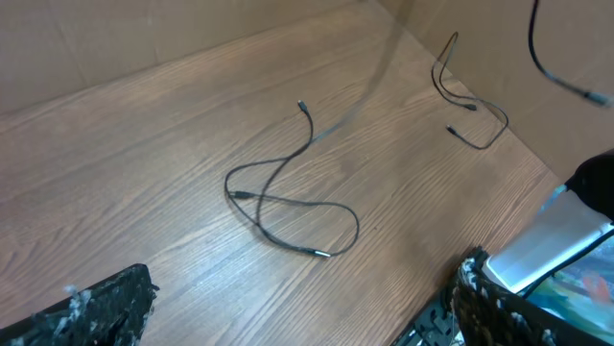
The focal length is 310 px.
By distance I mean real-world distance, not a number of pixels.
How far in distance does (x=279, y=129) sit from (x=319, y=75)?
0.695 ft

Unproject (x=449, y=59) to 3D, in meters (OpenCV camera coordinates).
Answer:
(0.435, -0.351, 0.953)

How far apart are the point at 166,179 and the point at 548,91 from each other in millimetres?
937

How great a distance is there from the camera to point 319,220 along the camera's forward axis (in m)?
0.626

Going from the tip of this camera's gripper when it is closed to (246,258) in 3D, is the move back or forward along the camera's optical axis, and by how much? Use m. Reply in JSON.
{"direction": "forward", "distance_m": 0.463}

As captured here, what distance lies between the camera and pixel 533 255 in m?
0.391

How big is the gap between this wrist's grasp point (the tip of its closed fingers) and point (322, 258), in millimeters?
515

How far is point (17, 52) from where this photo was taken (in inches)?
19.83

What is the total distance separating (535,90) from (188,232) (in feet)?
3.008

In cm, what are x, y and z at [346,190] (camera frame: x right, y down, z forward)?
(8.3, 3.7, 67.4)

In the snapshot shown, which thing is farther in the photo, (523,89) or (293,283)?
(523,89)

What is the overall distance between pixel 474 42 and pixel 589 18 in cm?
24.8

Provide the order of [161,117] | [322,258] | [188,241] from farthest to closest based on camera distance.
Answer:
[161,117]
[322,258]
[188,241]

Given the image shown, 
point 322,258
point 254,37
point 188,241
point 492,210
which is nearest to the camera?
point 188,241

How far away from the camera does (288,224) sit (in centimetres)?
60.6

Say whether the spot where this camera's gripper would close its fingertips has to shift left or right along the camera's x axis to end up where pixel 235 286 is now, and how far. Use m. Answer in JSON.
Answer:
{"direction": "left", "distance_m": 0.123}

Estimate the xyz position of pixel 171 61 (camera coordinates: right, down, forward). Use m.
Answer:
(-0.315, -0.258, 0.713)

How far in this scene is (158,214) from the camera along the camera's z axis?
552 mm

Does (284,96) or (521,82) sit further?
(521,82)

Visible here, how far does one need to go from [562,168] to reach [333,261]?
731 millimetres

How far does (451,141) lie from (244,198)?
0.565 m

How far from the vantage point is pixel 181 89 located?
0.685 m

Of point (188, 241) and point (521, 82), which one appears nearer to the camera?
point (188, 241)

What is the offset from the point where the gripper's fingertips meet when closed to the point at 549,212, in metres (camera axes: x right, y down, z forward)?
(0.284, 0.012, 0.267)

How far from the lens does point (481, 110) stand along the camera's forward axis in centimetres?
91.7

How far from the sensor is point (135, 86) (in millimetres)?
660

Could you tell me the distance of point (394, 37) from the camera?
0.972 metres
